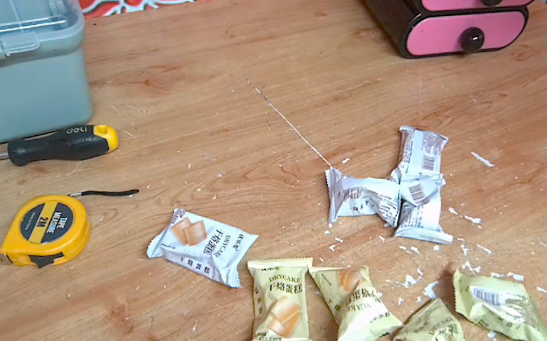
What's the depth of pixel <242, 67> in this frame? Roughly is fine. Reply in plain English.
Depth: 558mm.
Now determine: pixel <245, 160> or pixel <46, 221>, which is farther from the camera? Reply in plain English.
It would be pixel <245, 160>.
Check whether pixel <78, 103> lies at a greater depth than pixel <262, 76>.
no
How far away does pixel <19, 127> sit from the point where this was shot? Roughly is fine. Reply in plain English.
The depth is 432mm.
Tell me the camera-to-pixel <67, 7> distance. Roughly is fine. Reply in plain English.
Close to 389mm.
